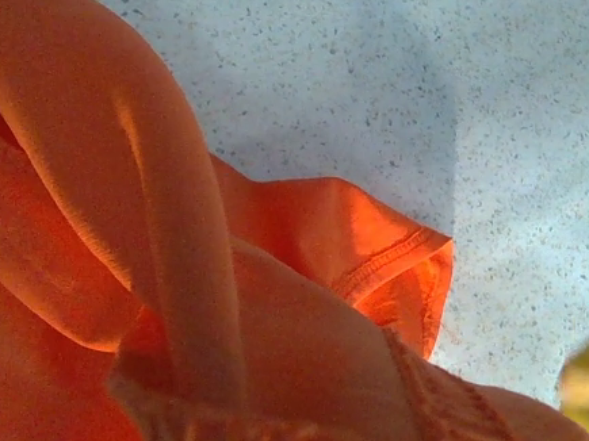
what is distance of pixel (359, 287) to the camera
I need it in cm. 29
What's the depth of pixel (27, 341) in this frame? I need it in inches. 10
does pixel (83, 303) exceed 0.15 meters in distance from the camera Yes.
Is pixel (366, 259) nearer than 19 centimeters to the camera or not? No.
